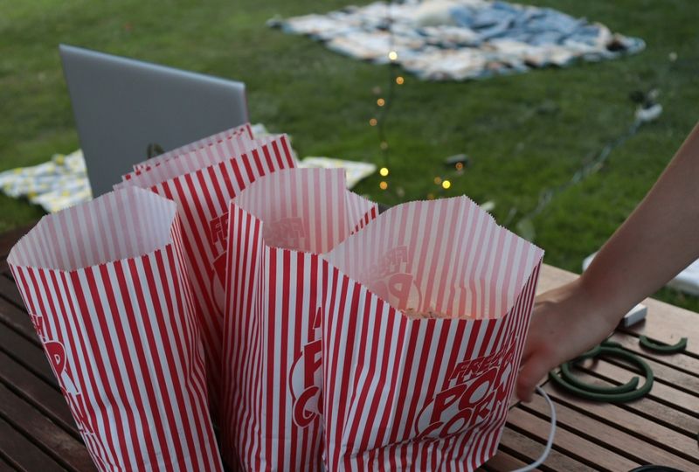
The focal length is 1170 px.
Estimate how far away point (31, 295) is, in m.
1.087
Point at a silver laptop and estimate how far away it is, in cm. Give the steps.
Position in the image: (142, 109)
Edges: (74, 111), (245, 107)
Size in the image = √((245 - 74)² + (111 - 107)²) = 171 px
Actual size ≈ 25.0 cm
Depth = focal length × actual size / size in the image = 1170 × 25.0 / 171 = 171.1 cm
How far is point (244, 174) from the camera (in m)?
1.258
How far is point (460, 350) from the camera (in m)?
1.058
